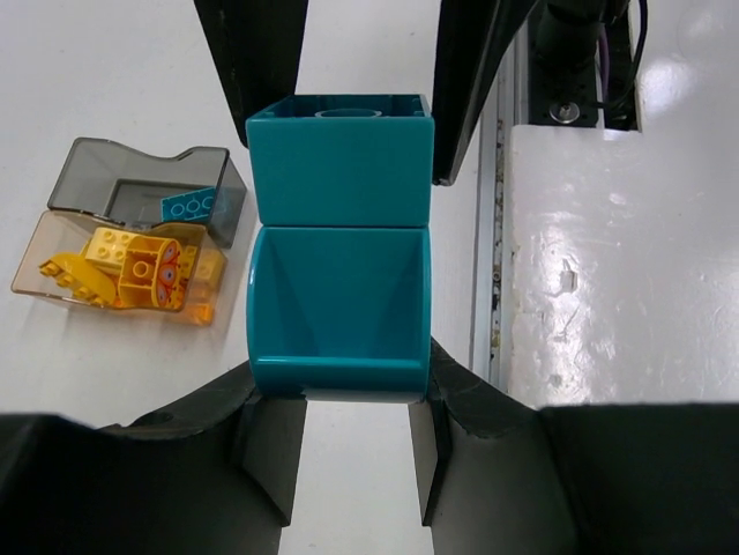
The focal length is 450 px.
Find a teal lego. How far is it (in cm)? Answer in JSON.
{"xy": [342, 161], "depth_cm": 7.9}
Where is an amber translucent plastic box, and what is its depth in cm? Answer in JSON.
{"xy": [159, 271], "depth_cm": 37.6}
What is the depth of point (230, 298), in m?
0.436
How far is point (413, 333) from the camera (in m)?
0.086
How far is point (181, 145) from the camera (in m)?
0.503
